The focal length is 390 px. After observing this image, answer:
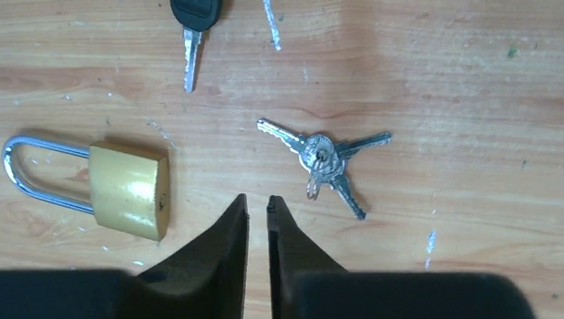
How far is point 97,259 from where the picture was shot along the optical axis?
0.918 ft

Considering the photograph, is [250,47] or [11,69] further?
[11,69]

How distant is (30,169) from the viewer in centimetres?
25.9

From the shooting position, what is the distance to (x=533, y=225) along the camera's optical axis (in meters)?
0.20

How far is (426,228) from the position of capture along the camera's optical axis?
214mm

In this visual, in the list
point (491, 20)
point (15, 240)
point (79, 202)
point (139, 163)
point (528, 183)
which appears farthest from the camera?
point (15, 240)

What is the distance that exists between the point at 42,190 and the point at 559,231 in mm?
312

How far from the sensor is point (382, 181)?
0.21 meters

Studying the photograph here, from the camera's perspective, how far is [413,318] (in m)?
0.03

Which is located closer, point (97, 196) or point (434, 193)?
point (434, 193)

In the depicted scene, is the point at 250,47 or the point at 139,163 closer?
the point at 250,47

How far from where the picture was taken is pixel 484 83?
0.586ft

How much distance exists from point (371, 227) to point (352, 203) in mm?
20

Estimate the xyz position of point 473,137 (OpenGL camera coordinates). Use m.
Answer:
(0.092, 0.011, -0.190)

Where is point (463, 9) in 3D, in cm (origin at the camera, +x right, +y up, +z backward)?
(7.8, 6.5, -16.9)

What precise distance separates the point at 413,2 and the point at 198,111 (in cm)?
12.1

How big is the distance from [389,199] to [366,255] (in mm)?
40

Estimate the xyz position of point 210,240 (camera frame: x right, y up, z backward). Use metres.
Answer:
(-0.018, -0.020, -0.100)

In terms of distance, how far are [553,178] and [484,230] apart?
0.04 m

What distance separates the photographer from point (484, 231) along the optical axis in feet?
0.68

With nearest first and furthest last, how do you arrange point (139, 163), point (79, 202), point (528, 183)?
1. point (528, 183)
2. point (139, 163)
3. point (79, 202)

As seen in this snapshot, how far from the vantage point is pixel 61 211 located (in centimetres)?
26.9

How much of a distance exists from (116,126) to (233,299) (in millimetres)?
163
